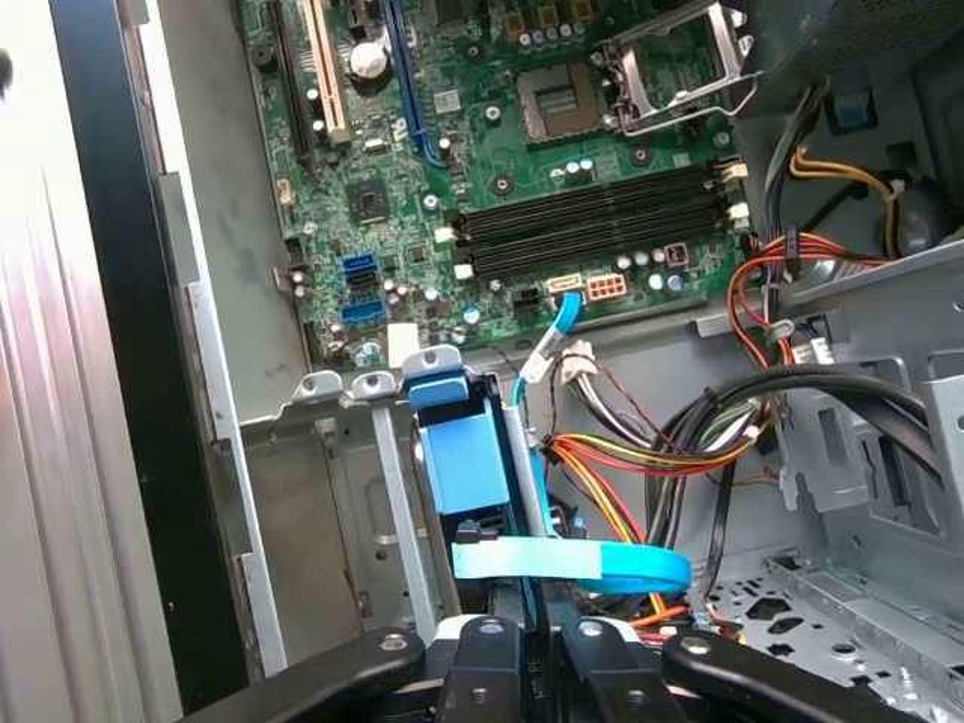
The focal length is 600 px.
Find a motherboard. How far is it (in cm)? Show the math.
Location: (463, 181)
Endpoints: (276, 190), (726, 116)
Size in the image = √((726 - 276)² + (190 - 116)²) = 456 px
Actual size ≈ 24.4 cm
Depth = focal length × actual size / size in the image = 600 × 24.4 / 456 = 32.1 cm
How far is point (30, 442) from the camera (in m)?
0.340
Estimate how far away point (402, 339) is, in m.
0.267
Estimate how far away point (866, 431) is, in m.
0.313
